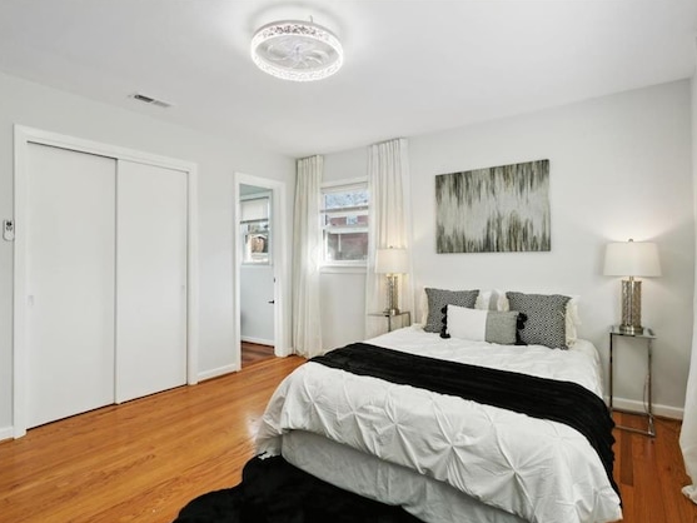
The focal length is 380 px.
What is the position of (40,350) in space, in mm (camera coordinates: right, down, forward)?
(-2410, 700, 2977)

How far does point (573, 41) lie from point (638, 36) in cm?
38

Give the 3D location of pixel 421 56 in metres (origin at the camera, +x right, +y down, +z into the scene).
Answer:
(0.49, -1.37, 2.52)

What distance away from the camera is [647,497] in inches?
79.1

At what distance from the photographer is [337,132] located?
4040 mm

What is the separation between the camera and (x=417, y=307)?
4.12 m

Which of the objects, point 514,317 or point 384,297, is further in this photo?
point 384,297

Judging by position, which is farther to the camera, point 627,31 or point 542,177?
point 542,177

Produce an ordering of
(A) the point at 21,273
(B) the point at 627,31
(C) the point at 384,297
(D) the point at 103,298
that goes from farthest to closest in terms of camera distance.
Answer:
(C) the point at 384,297
(D) the point at 103,298
(A) the point at 21,273
(B) the point at 627,31

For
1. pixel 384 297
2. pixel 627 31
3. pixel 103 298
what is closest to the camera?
pixel 627 31

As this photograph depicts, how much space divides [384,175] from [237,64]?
2.12 m

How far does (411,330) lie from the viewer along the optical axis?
3.44m

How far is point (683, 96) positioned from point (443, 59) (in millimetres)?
1959

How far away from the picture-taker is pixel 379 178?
4.39m

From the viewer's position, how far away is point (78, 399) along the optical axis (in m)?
3.19

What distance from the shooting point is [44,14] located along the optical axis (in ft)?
6.96

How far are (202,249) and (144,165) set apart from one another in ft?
3.19

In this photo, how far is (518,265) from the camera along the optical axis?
11.6 feet

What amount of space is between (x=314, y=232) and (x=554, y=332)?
3.00 metres

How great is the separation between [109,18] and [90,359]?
2636 millimetres

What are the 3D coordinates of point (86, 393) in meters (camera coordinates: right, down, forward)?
(-2.23, 1.13, 3.24)

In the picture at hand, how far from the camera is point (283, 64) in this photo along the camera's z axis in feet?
7.83

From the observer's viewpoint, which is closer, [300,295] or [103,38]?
[103,38]
